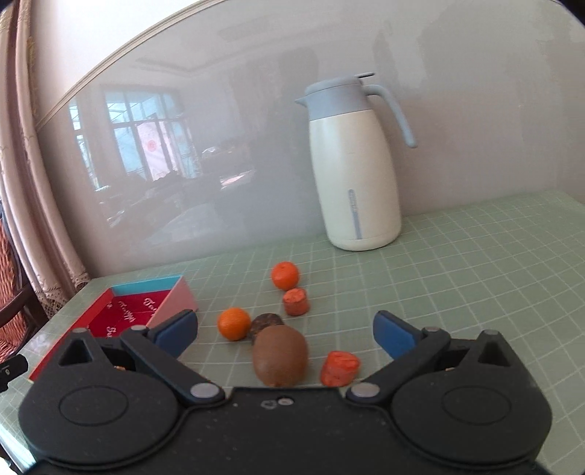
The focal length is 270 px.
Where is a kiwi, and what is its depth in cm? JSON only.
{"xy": [280, 359], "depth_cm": 21.4}
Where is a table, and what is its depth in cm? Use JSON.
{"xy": [476, 278], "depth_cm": 27.5}
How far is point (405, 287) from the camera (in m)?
0.308
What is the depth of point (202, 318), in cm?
36.5
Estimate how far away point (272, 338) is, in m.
0.230
